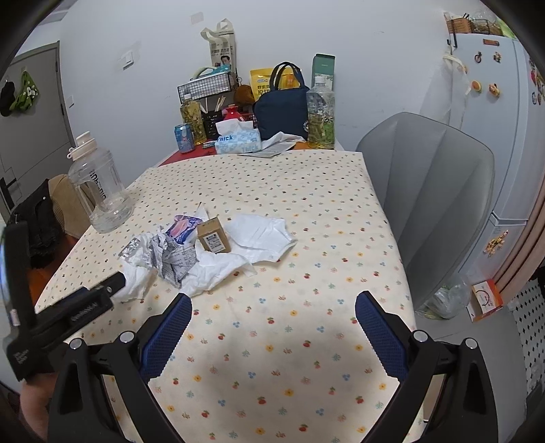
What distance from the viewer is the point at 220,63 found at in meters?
0.691

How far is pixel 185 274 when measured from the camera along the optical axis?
9.72 inches

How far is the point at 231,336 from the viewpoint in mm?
197

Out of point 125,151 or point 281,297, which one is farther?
point 125,151

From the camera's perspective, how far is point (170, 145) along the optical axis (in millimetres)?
1026

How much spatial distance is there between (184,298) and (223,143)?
571 mm

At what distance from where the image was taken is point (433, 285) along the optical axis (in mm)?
403

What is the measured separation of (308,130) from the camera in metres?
0.595

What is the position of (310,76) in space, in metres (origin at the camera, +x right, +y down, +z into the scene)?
(0.178, -0.726, 0.757)

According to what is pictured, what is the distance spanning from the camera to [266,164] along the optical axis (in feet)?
1.709

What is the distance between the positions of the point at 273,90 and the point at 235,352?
73.0 centimetres

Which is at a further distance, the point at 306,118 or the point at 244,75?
the point at 244,75

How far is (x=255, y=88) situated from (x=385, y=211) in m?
0.681

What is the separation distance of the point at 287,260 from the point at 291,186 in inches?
7.85

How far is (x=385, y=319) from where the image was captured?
0.256ft

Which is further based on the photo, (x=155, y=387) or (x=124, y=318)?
(x=124, y=318)

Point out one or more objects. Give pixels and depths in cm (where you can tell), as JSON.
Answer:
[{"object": "clear bag", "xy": [446, 300]}, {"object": "tissue", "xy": [262, 235], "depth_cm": 29.1}, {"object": "grey chair", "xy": [425, 191], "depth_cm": 47.4}, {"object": "printed paper", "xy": [173, 259], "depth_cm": 23.3}, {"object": "brown box", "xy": [213, 237], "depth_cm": 26.1}]

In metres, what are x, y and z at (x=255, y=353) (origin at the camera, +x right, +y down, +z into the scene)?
(-0.017, 0.118, 0.181)
